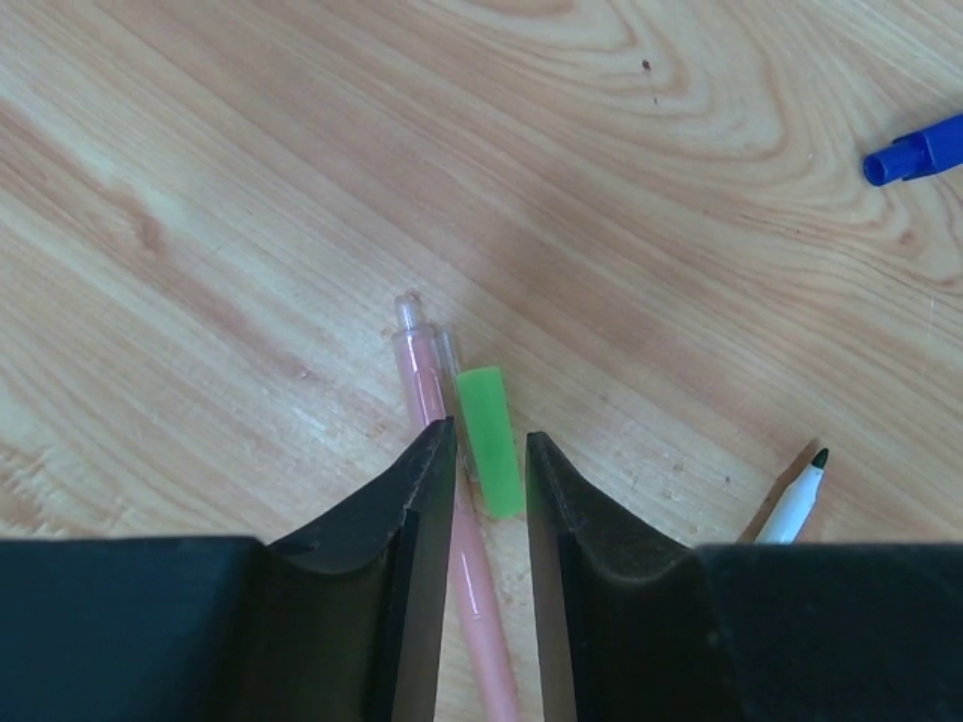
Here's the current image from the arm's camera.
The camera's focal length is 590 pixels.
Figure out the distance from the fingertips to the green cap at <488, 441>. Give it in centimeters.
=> roughly 1.1 cm
